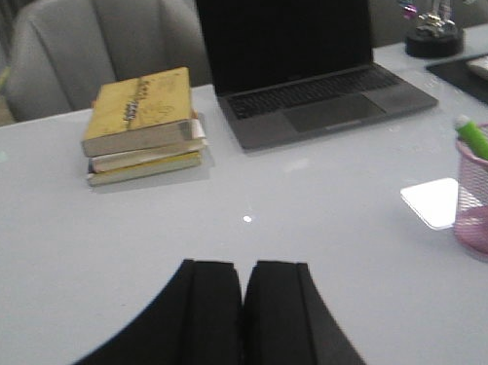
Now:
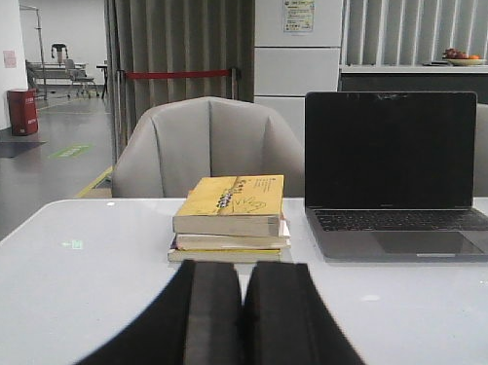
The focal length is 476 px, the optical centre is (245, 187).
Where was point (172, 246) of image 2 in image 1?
[90, 170]
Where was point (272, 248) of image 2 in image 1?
[190, 152]
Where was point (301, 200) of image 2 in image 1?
[211, 87]
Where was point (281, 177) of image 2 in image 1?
[184, 70]
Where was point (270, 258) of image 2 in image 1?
[190, 162]
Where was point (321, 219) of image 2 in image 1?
[234, 107]
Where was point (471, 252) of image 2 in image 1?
[375, 114]
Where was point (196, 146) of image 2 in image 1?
[89, 43]
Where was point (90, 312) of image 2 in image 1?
[22, 260]
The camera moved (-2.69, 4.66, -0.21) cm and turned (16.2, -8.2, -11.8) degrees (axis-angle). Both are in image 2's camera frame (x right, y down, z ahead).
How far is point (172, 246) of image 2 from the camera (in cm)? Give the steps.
In image 1: (90, 170)
Lens distortion: small
Corrected for the turn = (90, 170) rotated by (-16.2, 8.2, 11.8) degrees = (153, 280)
Parallax in y = 280 - 246 = 34 px
Pixels from centre = 280 - 187 = 93 px
Depth = (focal length × move down - pixels from centre × move ahead) / parallax = (476 × 4.66 - 93 × (-0.21)) / 34 = (2218.16 - (-19.53)) / 34 = 2237.69 / 34 = 65.8 cm
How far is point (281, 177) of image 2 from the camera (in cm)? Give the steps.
In image 1: (184, 70)
Lens distortion: small
Corrected for the turn = (184, 70) rotated by (-16.2, 8.2, 11.8) degrees = (264, 204)
Parallax in y = 204 - 177 = 27 px
Pixels from centre = 204 - 187 = 17 px
Depth = (focal length × move down - pixels from centre × move ahead) / parallax = (476 × 4.66 - 17 × (-0.21)) / 27 = (2218.16 - (-3.57)) / 27 = 2221.73 / 27 = 82.3 cm
